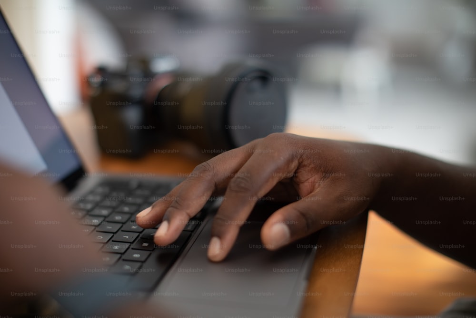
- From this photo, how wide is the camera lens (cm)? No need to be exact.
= 9
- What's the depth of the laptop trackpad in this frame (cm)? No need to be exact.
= 41
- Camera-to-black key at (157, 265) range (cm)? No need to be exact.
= 43
